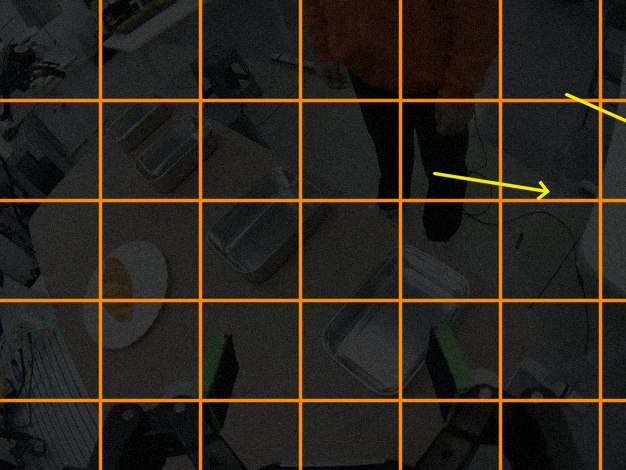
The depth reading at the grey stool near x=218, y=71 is 1961 millimetres.
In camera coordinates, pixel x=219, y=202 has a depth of 674 millimetres.
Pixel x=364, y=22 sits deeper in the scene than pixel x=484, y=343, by 191 millimetres.
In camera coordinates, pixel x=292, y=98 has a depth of 2267 millimetres.
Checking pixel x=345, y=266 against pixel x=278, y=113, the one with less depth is pixel x=345, y=266.
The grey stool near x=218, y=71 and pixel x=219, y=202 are 1670 millimetres apart.
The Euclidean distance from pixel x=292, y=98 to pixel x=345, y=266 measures 2012 millimetres.
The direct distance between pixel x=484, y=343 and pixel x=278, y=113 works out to 2099 millimetres.
